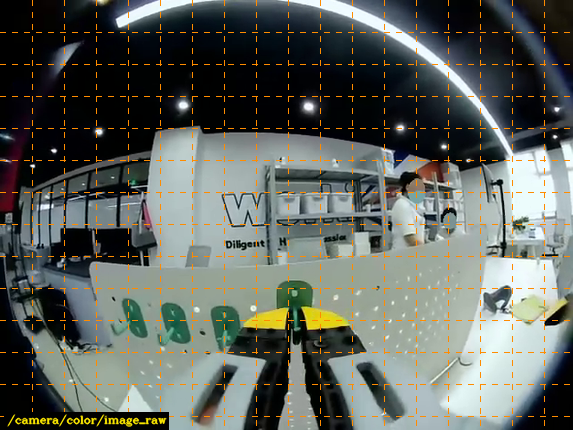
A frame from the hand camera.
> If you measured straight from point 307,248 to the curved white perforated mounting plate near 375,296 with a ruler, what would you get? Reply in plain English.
Close to 1.98 m.
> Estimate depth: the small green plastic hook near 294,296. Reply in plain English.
Roughly 0.12 m from the viewpoint.
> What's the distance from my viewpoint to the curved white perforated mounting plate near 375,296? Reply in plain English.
The depth is 0.18 m.
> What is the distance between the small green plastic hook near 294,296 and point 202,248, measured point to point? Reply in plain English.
I get 2.16 m.
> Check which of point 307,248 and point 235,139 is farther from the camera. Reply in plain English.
Farther: point 235,139
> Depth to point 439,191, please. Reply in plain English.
I'd estimate 3.31 m.
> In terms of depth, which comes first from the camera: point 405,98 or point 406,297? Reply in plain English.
It looks like point 406,297 is nearer.
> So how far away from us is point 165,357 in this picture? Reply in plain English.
It's 0.12 m away.
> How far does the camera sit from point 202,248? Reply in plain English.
Close to 2.00 m.
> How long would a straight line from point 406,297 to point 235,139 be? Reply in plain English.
Best guess: 2.89 m.
